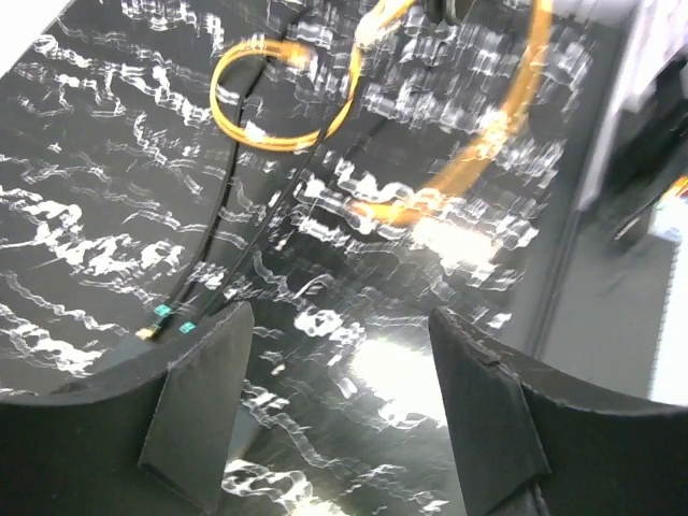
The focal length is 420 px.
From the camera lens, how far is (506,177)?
49.9cm

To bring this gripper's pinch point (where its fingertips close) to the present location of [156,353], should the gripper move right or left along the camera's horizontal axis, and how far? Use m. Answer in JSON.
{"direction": "left", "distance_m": 0.042}

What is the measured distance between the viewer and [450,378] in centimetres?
12.3

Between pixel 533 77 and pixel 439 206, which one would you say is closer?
pixel 439 206

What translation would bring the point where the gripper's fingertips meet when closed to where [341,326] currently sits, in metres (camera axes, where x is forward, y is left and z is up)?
(0.291, 0.003, -0.048)

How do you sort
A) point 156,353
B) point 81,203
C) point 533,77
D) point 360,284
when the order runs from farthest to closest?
point 533,77 > point 81,203 > point 360,284 > point 156,353

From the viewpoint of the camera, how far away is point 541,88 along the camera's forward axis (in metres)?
0.542

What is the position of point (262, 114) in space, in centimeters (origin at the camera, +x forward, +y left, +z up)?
(52.6, 10.4, 18.6)

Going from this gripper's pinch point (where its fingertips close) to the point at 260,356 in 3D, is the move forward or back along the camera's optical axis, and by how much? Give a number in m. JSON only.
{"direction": "forward", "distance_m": 0.281}

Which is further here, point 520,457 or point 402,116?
point 402,116

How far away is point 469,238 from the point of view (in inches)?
18.65

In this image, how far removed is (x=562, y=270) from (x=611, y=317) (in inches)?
2.68

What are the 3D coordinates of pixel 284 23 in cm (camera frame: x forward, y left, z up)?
(57.6, 8.5, 33.1)

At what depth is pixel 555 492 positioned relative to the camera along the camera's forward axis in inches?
2.59

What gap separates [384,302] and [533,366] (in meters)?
0.358

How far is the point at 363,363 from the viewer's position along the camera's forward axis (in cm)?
42.8

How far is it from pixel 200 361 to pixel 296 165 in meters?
0.429

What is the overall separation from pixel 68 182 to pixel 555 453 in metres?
0.577

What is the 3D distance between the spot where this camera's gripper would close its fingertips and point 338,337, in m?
0.293

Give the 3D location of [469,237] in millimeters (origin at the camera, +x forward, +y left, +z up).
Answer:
(474, -140, 28)

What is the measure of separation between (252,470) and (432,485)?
17.1cm

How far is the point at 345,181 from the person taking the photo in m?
0.496

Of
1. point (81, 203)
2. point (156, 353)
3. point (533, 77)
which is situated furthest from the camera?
point (533, 77)

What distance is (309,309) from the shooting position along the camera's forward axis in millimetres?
446

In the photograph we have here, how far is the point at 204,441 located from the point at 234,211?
1.327 feet

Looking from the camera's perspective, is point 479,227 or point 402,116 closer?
point 479,227

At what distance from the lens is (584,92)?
1.775ft
